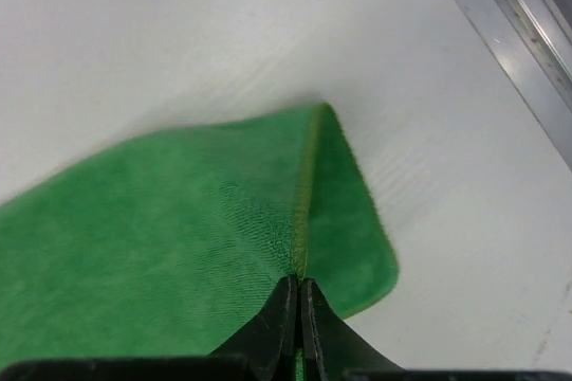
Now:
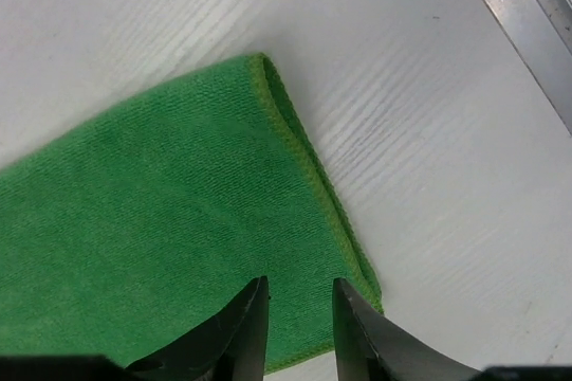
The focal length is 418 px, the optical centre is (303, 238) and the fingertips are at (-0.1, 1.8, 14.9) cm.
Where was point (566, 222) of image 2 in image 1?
[552, 218]
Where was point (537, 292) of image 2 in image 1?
[530, 279]
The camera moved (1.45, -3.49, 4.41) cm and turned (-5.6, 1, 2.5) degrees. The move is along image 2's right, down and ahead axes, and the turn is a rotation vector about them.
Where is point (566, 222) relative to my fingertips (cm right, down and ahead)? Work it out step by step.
Same point in image 1: (552, 218)
Lens distortion: small
Without the rotation = (552, 218) rotated by (5.6, -1, -2.5) degrees = (543, 166)
Disparity in y = 166 - 222 = -56 px
Pixels from centre = 166 - 238 = -72 px
Depth = (focal length * move down - pixels from centre * move ahead) / disparity = (418 * (-3.49) - (-72) * 4.41) / (-56) = (-1458.82 - (-317.52)) / (-56) = -1141.3 / (-56) = 20.4 cm
Right of the camera ≈ 13.0 cm
Down from the camera ≈ -0.8 cm
From the fingertips = (right, down, depth) - fingertips = (13.0, -0.8, 20.4) - (-0.1, 1.8, 14.9) = (13.1, -2.6, 5.5) cm
Would closing now pinch that exact spot? no
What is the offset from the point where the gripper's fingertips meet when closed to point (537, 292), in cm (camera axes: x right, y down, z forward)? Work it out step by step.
Same point in image 1: (530, 279)
Lens distortion: small
Without the rotation = (530, 279) rotated by (5.6, -1, -2.5) degrees = (521, 228)
Disparity in y = 228 - 292 = -64 px
Pixels from centre = 228 - 238 = -10 px
Depth = (focal length * move down - pixels from centre * move ahead) / disparity = (418 * (-3.49) - (-10) * 4.41) / (-64) = (-1458.82 - (-44.1)) / (-64) = -1414.72 / (-64) = 22.1 cm
Right of the camera ≈ 12.5 cm
Down from the camera ≈ 2.9 cm
From the fingertips = (right, down, depth) - fingertips = (12.5, 2.9, 22.1) - (-0.1, 1.8, 14.9) = (12.6, 1.1, 7.2) cm
Would closing now pinch that exact spot? no
